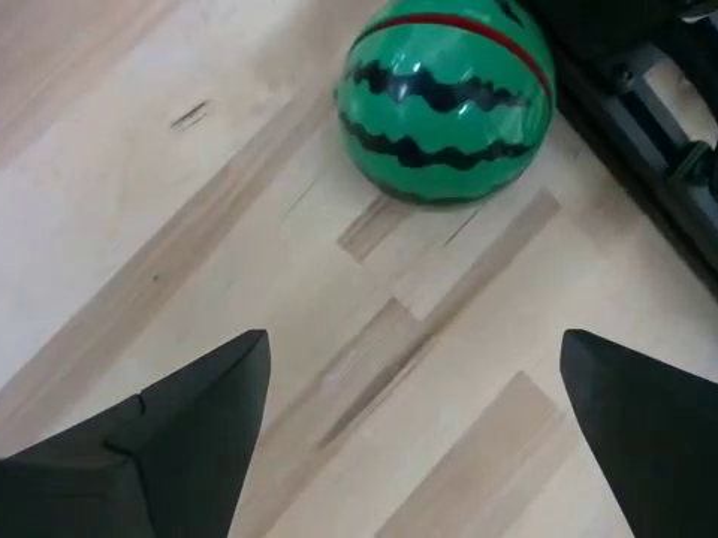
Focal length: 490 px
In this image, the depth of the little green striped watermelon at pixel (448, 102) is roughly 0.116m.
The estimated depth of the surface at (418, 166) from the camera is 0.124m.
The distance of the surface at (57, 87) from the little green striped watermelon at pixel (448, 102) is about 0.121m.
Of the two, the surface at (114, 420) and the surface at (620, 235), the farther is the surface at (620, 235).
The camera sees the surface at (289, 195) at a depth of 0.168m.
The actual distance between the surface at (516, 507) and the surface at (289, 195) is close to 0.152m.
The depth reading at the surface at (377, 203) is 0.174m.
